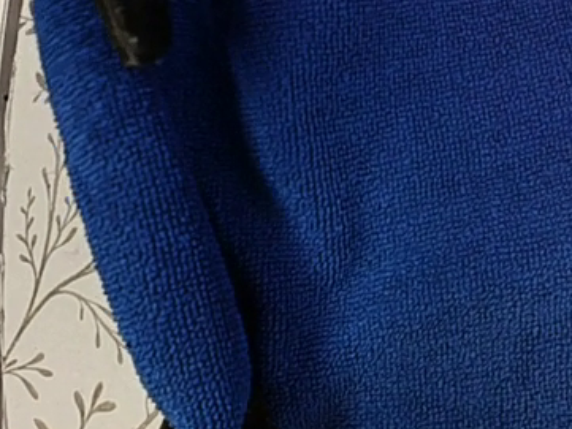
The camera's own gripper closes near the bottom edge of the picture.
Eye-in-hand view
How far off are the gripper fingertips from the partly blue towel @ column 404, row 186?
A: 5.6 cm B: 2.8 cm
A
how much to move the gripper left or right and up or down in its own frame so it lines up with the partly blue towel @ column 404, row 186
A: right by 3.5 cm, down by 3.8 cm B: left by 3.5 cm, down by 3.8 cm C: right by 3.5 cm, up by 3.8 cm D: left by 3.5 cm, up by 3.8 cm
C
